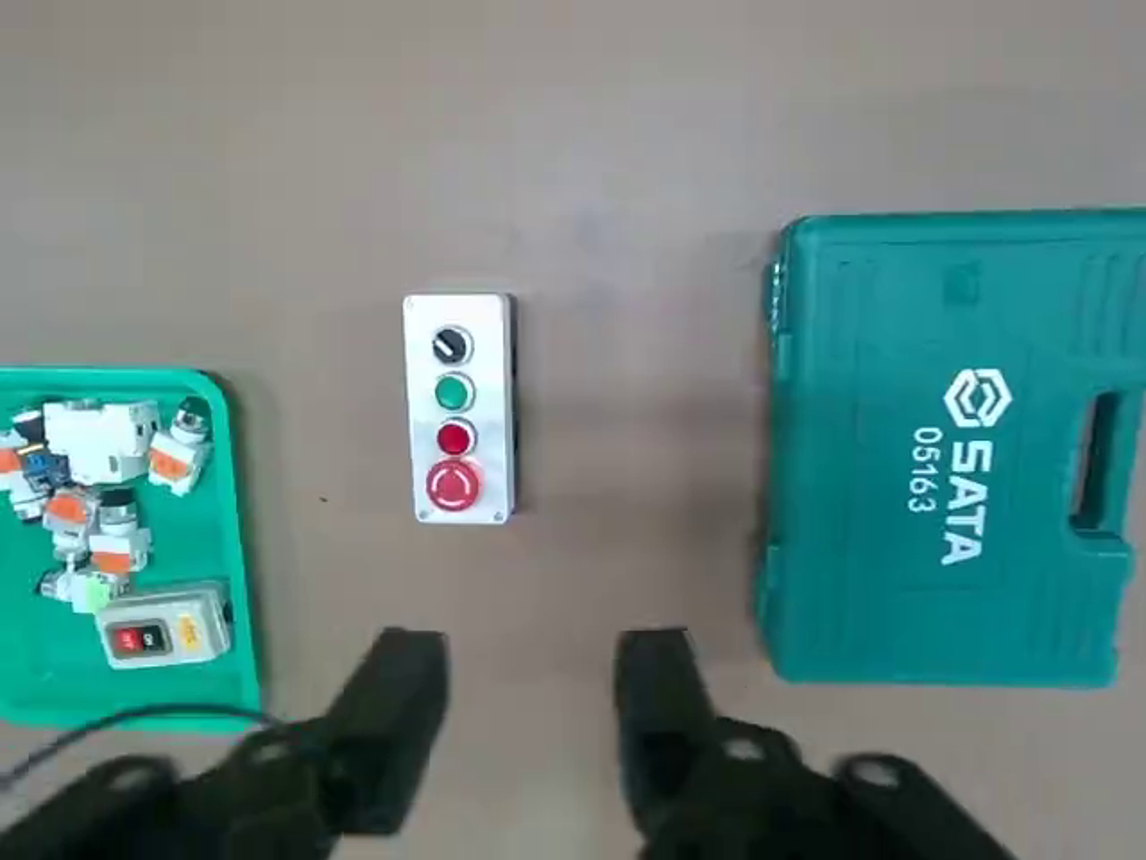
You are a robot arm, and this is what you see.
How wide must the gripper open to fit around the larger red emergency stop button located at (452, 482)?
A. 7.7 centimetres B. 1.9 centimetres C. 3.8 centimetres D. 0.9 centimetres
C
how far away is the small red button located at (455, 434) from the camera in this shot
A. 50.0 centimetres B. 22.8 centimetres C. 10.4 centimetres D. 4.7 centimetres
A
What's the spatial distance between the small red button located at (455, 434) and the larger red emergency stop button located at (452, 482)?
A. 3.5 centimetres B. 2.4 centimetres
A
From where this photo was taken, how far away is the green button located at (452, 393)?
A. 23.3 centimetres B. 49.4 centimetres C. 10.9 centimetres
B
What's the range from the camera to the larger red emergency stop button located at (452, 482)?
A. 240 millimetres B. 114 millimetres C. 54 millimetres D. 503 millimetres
D
